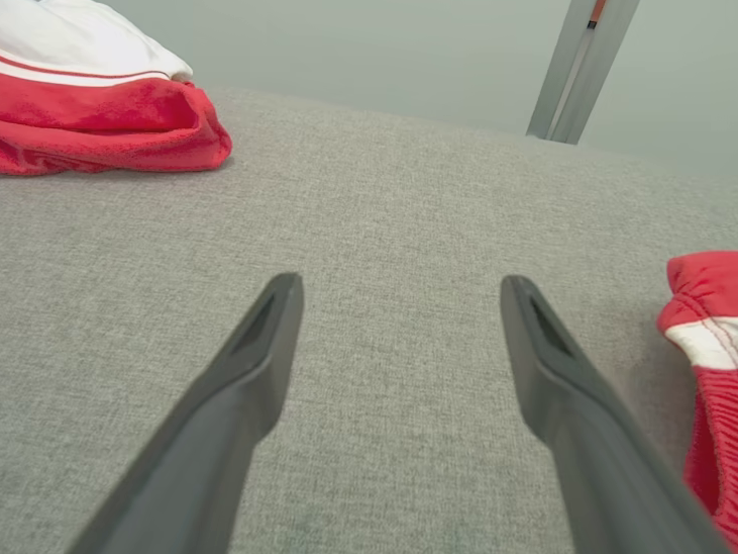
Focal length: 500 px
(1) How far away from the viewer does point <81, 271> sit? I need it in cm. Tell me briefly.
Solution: Roughly 22.4 centimetres from the viewpoint.
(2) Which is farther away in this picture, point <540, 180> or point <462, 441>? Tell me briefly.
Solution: Point <540, 180>, I'd say.
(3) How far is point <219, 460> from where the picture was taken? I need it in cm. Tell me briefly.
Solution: I'd say 7.0 centimetres.
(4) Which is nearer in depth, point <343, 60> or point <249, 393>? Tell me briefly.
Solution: I'd say point <249, 393>.
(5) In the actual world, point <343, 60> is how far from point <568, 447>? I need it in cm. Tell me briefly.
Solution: 68.3 centimetres
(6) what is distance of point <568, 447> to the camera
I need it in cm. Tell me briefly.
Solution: Somewhere near 7.2 centimetres.
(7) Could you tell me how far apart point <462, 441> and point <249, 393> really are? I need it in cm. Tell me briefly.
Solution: About 12.3 centimetres.
